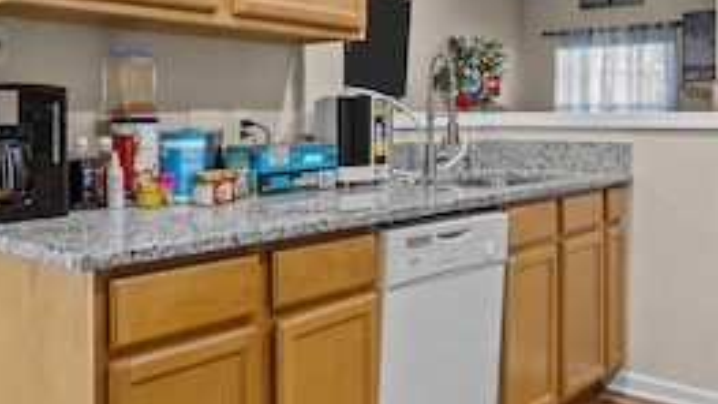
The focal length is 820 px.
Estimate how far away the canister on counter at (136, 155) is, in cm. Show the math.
Edges: (117, 116), (130, 196)
Real size ≈ 21.9 cm
Size in pixels = √((130 - 117)² + (196 - 116)²) = 81 px
Depth = focal length × real size / size in pixels = 820 × 21.9 / 81 = 221.7 cm
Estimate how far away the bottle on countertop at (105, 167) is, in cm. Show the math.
Edges: (107, 135), (107, 207)
Real size ≈ 18.8 cm
Size in pixels = 207 - 135 = 72 px
Depth = focal length × real size / size in pixels = 820 × 18.8 / 72 = 214.1 cm
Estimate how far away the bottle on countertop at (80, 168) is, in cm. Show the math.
Edges: (82, 135), (82, 209)
Real size ≈ 19.2 cm
Size in pixels = 209 - 135 = 74 px
Depth = focal length × real size / size in pixels = 820 × 19.2 / 74 = 212.8 cm
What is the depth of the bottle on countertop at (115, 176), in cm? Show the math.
Edges: (114, 150), (116, 210)
Real size ≈ 15.6 cm
Size in pixels = √((116 - 114)² + (210 - 150)²) = 60 px
Depth = focal length × real size / size in pixels = 820 × 15.6 / 60 = 213.2 cm
